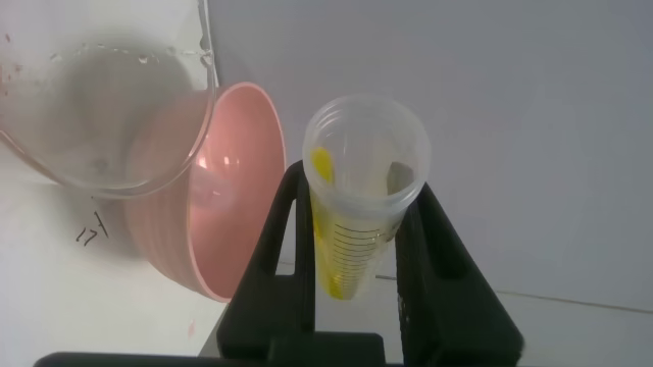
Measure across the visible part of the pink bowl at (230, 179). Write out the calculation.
True span ≈ 13.2 cm
Edges: (167, 276), (254, 85)
Apparent span = sqrt((254 - 167)^2 + (276 - 85)^2) = 210 px
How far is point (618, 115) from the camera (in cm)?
26.9
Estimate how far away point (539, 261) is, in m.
0.36
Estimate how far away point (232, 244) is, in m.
0.27
